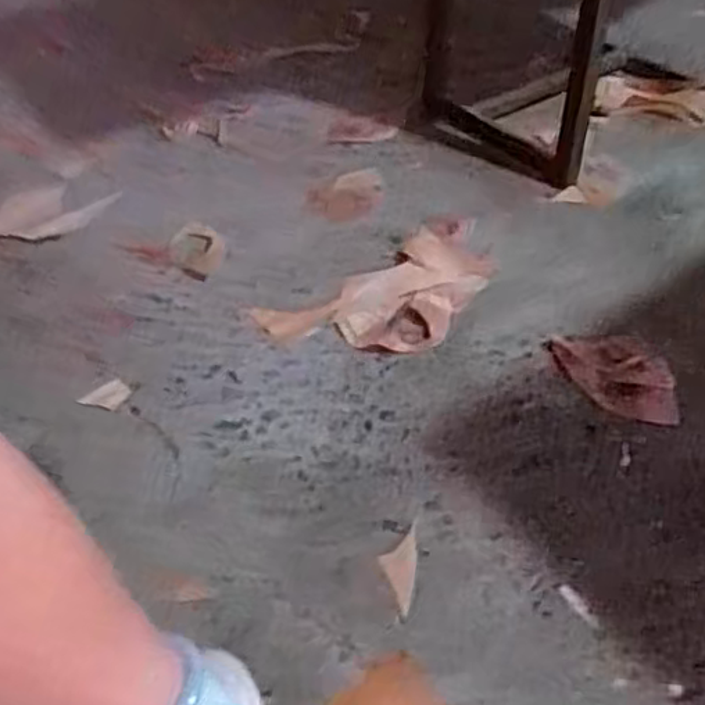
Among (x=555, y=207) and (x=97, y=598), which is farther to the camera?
(x=555, y=207)

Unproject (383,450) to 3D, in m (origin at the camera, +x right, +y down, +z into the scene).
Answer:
(0.043, 0.132, 1.196)

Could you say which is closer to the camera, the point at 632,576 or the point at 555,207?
the point at 632,576

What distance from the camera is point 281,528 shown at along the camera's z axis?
1101mm

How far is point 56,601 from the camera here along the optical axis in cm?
37.7

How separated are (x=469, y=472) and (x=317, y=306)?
39.2cm

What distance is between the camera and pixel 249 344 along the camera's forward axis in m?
1.336

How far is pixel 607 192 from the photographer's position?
1652mm

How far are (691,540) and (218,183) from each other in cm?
112.5

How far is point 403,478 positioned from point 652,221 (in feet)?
2.578

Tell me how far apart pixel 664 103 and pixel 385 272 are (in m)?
0.856

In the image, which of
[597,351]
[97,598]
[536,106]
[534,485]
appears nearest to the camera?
[97,598]

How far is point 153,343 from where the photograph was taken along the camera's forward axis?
134.5cm

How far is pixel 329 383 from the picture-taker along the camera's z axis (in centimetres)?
127.6

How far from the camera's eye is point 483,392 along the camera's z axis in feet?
4.196

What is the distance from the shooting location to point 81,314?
4.514ft

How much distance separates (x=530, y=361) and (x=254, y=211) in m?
0.679

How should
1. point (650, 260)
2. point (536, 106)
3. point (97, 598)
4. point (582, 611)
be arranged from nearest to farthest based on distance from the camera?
point (97, 598)
point (582, 611)
point (650, 260)
point (536, 106)

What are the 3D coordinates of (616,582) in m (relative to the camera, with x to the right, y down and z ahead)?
(0.321, 0.277, 1.062)

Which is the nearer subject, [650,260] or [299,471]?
[299,471]

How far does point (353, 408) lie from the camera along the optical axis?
4.087 ft

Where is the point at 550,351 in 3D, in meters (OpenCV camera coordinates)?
(0.307, -0.002, 1.339)

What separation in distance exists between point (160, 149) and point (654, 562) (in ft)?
4.223
